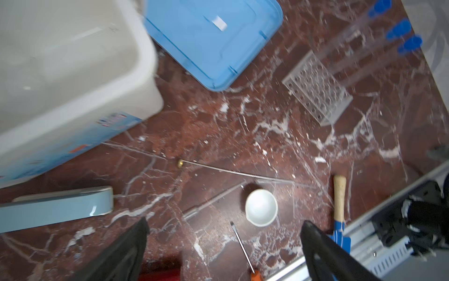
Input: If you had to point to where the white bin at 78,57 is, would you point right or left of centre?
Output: left
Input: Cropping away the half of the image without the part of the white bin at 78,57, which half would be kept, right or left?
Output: left
